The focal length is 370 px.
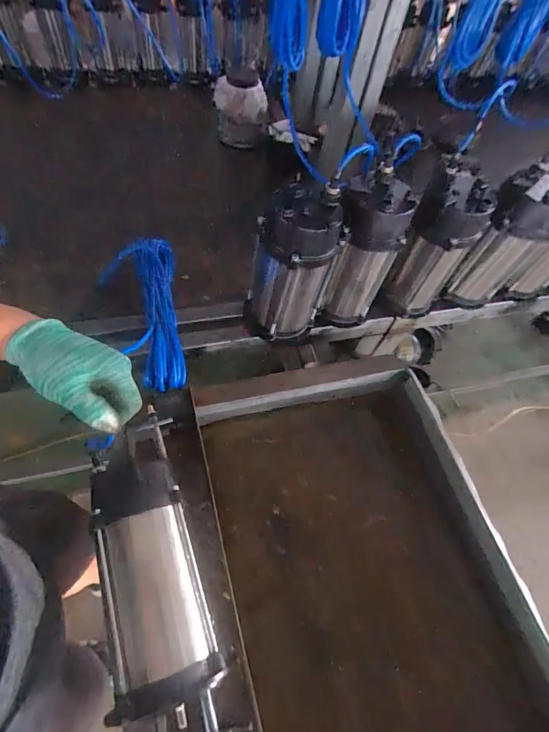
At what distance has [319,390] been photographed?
0.719m

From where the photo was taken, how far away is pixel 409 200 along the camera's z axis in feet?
1.936

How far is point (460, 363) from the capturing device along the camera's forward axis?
2.003 metres

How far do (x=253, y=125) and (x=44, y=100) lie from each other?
58.8 centimetres

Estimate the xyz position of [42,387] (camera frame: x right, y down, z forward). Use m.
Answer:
(-0.217, 0.021, 0.331)

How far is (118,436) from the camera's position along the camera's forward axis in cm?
51.9

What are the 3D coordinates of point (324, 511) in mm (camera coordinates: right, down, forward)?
(91, 274, 675)

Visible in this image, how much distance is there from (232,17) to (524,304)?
42.39 inches

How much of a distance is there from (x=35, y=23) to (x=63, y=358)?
3.709ft

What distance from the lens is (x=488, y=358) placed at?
6.386ft

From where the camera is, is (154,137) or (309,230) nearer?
(309,230)

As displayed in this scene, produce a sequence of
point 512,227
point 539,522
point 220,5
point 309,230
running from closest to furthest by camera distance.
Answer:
point 309,230 < point 512,227 < point 220,5 < point 539,522

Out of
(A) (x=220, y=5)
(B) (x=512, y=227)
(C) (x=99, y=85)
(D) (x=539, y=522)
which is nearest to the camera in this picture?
(B) (x=512, y=227)

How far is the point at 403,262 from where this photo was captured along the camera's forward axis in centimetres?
71.9

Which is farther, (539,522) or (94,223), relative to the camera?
(539,522)

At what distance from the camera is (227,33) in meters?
1.091

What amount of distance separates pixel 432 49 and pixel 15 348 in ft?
5.157

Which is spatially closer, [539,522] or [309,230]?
[309,230]

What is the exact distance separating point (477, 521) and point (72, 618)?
1.089 m

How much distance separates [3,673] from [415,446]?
2.264ft

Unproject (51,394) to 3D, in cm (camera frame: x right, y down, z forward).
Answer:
(-20.8, 2.7, 33.1)

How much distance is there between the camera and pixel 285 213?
536 millimetres

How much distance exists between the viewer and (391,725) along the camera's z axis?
22.77 inches
